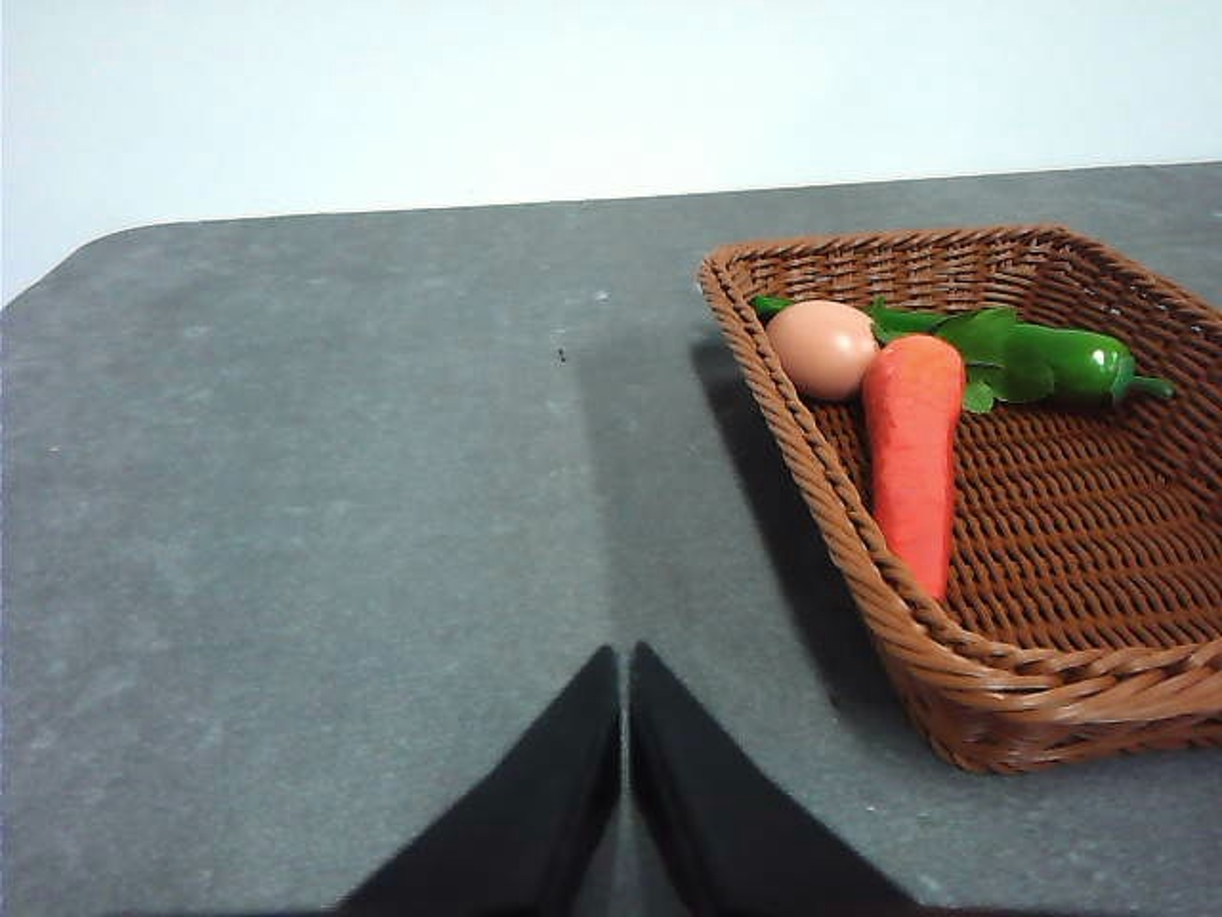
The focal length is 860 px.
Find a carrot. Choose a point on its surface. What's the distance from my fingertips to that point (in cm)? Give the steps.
Where the fingertips would meet: at (632, 668), depth ≈ 12.3 cm
Carrot: at (915, 461), depth ≈ 30.4 cm
Ahead = object depth - fingertip depth = 30.4 - 12.3 = 18.1 cm
Right of the fingertips ≈ 10.1 cm
Down from the fingertips ≈ -2.9 cm
Distance = √(ahead² + right² + down²) = √(18.1² + 10.1² + (-2.9)²) = 20.9 cm
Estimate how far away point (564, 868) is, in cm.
7.8
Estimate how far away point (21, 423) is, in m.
0.432
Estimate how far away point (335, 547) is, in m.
0.341
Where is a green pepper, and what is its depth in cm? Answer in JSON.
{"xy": [1041, 362], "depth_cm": 37.0}
